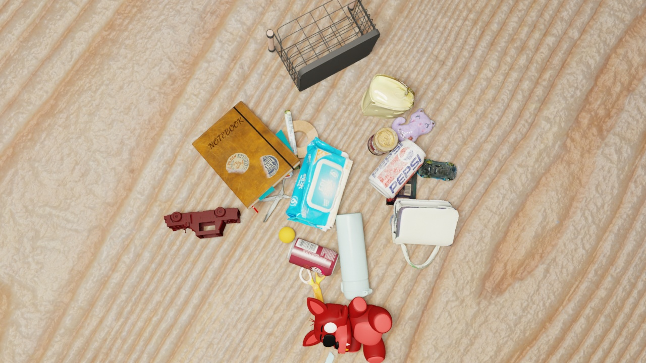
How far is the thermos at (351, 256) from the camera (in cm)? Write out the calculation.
Edge pixels: (346, 213), (358, 296)
Physical size across the view ≈ 20.3 cm
Size in pixels = √((358 − 346)² + (296 − 213)²) = 84 px
Focal length ≈ 460 px
Distance = focal length × physical size / size in pixels = 460 × 20.3 / 84 = 111.2 cm
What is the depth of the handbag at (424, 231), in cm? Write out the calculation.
Edge pixels: (421, 199), (421, 269)
Physical size across the view ≈ 17.2 cm
Size in pixels = 269 − 199 = 70 px
Distance = focal length × physical size / size in pixels = 460 × 17.2 / 70 = 113.0 cm
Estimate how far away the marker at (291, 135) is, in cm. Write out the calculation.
Edge pixels: (287, 110), (294, 155)
Physical size across the view ≈ 11.0 cm
Size in pixels = √((294 − 287)² + (155 − 110)²) = 46 px
Distance = focal length × physical size / size in pixels = 460 × 11.0 / 46 = 110.0 cm
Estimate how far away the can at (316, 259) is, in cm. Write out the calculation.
Edge pixels: (290, 247), (335, 264)
Physical size across the view ≈ 11.5 cm
Size in pixels = √((335 − 290)² + (264 − 247)²) = 48 px
Distance = focal length × physical size / size in pixels = 460 × 11.5 / 48 = 110.2 cm
